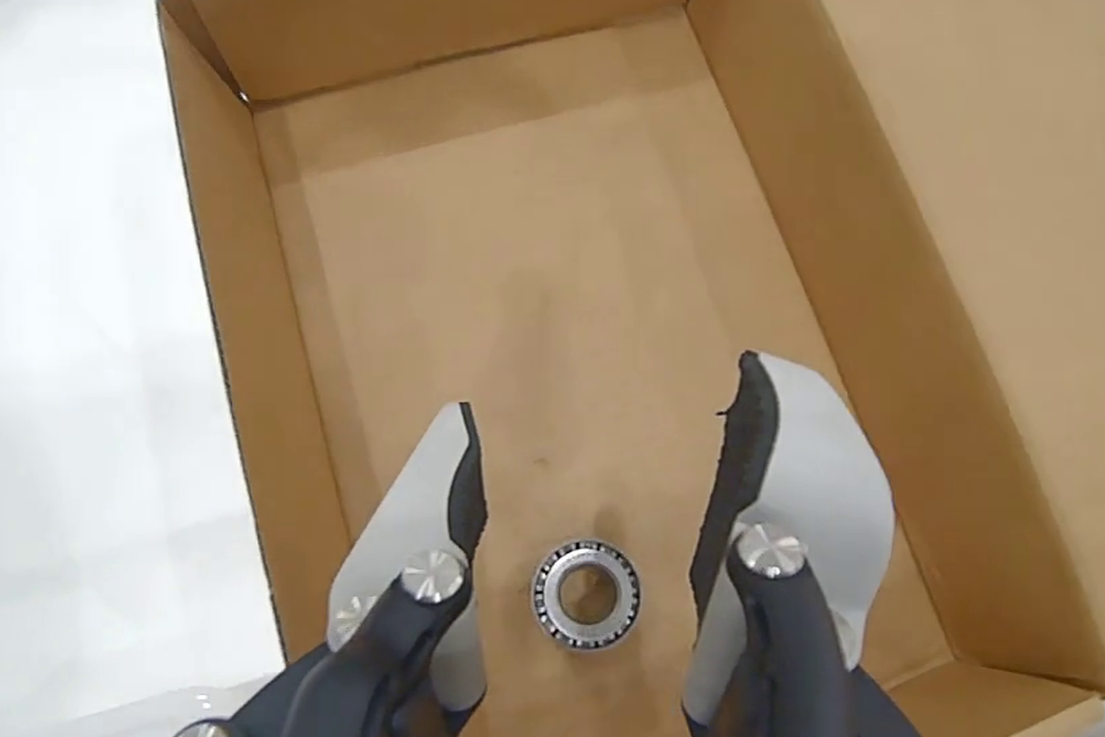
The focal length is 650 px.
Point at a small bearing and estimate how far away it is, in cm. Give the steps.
Pixel: (583, 635)
Endpoints: (586, 540), (586, 651)
Span in the image = 651 - 540 = 111 px
Physical span ≈ 3.6 cm
Depth = focal length * physical span / span in the image = 650 * 3.6 / 111 = 21.1 cm
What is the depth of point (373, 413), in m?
0.241
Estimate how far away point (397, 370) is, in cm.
24.5
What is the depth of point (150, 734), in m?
0.216
